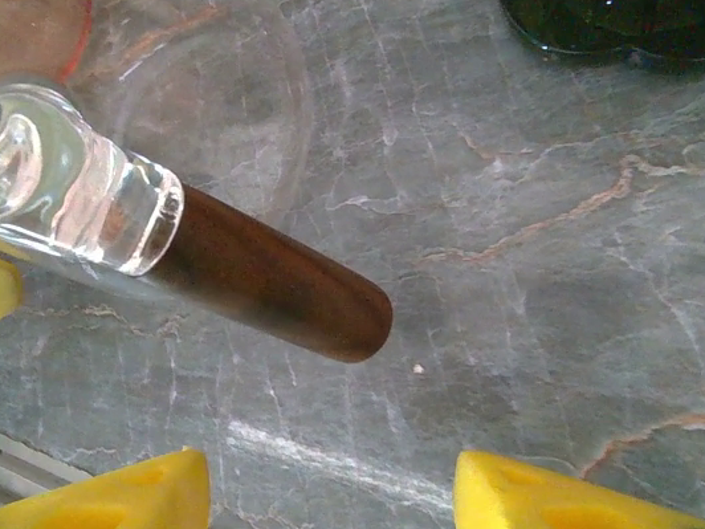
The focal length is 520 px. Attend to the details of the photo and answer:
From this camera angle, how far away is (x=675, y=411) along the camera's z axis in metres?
0.132

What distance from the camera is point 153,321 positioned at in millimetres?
198

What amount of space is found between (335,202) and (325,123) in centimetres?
2.7

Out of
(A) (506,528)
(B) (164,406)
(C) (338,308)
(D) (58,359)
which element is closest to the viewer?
(A) (506,528)

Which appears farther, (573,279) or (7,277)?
(7,277)

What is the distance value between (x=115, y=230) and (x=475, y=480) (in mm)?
69

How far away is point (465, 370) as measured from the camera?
0.152 metres

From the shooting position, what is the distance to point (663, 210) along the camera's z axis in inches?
5.38

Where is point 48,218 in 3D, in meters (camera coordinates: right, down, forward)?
(-0.046, -0.007, 0.075)

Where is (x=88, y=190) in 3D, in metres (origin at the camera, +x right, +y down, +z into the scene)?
(-0.040, -0.011, 0.078)

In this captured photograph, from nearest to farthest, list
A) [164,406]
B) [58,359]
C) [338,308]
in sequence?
1. [338,308]
2. [164,406]
3. [58,359]

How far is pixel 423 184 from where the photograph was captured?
0.162 metres

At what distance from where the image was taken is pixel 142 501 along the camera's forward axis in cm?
6.9

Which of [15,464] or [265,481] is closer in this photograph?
[265,481]

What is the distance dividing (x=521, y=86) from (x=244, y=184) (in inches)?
3.81

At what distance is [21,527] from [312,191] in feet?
0.430

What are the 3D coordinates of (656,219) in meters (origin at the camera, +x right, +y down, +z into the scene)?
(0.079, -0.012, 0.137)

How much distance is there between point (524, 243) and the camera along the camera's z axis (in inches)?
5.87

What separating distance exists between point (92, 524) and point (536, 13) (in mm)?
159

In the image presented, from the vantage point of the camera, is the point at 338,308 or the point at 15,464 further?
the point at 15,464

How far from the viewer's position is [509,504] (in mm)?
70

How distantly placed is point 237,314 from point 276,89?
110 mm

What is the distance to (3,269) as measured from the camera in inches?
6.67
